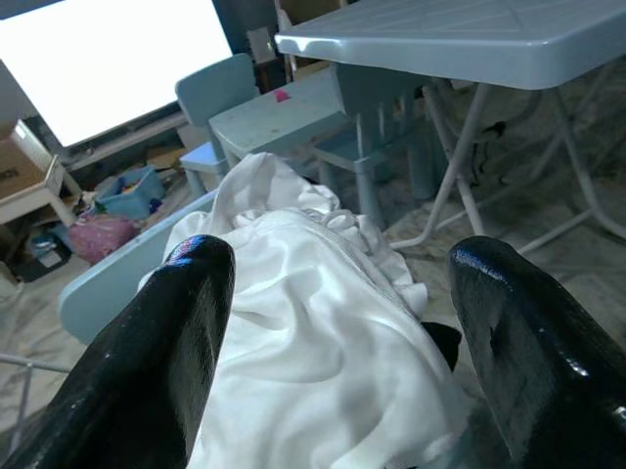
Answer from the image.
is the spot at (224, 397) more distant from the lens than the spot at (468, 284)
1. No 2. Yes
2. Yes
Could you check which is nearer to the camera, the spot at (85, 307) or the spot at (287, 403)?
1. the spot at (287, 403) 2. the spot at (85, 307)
1. the spot at (287, 403)
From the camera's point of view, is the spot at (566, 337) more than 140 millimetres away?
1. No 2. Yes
1. No
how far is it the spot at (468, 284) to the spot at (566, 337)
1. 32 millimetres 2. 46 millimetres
1. 32 millimetres
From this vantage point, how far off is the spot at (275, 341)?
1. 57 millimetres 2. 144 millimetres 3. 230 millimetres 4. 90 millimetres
3. 230 millimetres
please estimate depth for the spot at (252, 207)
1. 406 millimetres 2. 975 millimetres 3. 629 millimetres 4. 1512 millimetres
1. 406 millimetres
